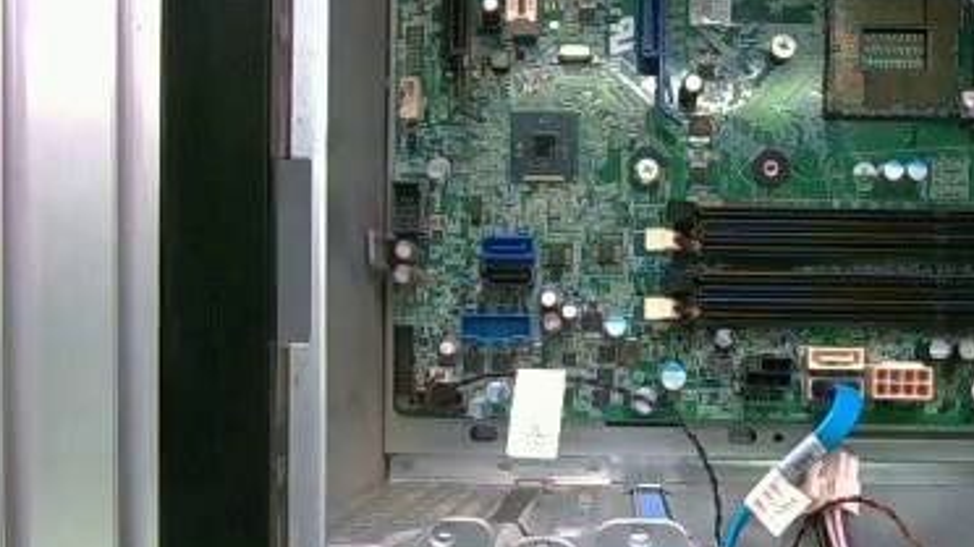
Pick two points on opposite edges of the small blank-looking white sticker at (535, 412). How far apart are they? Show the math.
True size ~ 2.4 cm
Endpoints: (531, 458), (540, 369)
Size in pixels = sqrt((540 - 531)**2 + (458 - 369)**2) = 89 px
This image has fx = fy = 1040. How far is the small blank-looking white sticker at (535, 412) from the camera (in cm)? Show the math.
Depth = focal length * true size / size in pixels = 1040 * 2.4 / 89 = 28.0 cm
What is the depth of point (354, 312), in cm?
29.3
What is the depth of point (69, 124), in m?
0.349
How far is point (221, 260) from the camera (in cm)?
17.4
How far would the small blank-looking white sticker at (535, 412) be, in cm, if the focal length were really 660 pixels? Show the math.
Depth = focal length * true size / size in pixels = 660 * 2.4 / 89 = 17.8 cm
